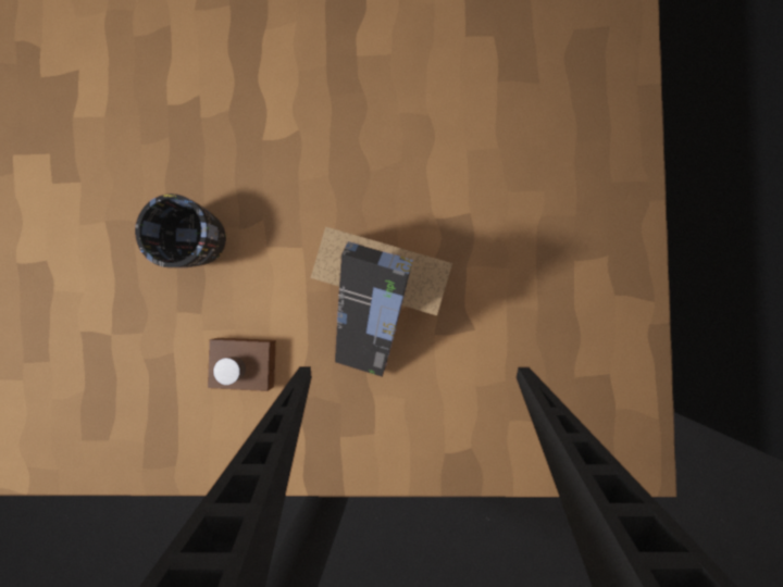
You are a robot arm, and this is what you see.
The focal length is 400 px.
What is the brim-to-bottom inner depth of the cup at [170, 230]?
0.048 metres

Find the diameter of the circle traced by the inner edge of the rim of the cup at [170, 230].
0.064 metres

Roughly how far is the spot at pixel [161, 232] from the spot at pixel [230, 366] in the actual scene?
0.164 metres

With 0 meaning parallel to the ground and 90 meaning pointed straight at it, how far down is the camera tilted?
86 degrees

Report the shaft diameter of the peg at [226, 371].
0.026 metres

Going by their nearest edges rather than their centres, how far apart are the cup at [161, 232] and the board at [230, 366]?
0.079 metres

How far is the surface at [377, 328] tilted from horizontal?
49 degrees

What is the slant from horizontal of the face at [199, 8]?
0 degrees

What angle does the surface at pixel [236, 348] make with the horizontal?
0 degrees

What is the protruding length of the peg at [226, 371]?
0.016 metres

